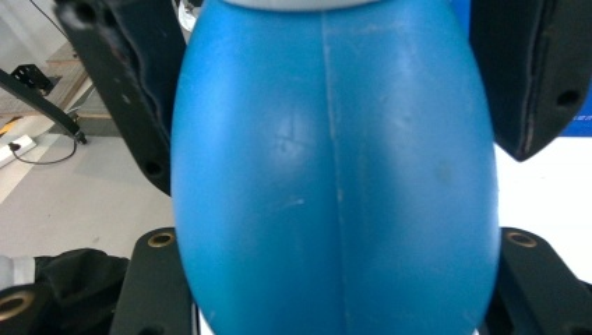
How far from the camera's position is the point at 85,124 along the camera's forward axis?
1.419 m

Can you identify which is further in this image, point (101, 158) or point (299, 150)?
point (101, 158)

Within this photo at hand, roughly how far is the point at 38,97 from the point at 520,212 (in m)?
1.514

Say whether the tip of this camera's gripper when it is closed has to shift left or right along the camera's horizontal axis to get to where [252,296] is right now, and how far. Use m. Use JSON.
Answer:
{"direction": "left", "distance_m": 0.017}

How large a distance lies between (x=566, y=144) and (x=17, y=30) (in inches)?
121.55

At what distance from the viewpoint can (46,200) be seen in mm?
1163

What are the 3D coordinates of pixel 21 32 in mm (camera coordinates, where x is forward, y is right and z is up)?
(2140, -1938, 951)

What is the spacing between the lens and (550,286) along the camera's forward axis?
66 mm

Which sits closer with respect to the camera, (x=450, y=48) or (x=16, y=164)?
(x=450, y=48)

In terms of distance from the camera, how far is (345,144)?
0.176ft

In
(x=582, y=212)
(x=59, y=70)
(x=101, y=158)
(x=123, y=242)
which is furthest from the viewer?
(x=59, y=70)

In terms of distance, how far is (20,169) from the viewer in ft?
4.202

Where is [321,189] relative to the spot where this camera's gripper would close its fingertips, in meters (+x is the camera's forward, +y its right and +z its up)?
(-0.058, -0.004, 0.003)

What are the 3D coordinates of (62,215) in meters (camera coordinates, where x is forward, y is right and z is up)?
(1.110, -0.860, -0.179)

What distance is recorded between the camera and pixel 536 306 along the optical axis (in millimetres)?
60

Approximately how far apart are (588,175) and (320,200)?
1.143ft

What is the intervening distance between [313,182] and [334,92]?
16mm

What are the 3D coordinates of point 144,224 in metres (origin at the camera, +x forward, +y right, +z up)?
(1.056, -0.527, -0.199)

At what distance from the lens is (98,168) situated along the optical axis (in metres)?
1.243

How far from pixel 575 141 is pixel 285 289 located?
0.381 metres

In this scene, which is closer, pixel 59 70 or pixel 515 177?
pixel 515 177

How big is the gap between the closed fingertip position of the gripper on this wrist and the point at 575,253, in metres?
0.253

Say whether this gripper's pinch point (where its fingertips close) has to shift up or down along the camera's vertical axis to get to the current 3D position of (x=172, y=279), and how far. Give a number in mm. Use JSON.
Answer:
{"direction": "down", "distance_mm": 20}

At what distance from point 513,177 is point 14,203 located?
157.0cm

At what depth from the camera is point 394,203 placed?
5.4 cm

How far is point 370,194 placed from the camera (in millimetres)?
54

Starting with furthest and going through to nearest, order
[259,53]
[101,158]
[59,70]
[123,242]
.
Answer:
1. [59,70]
2. [101,158]
3. [123,242]
4. [259,53]
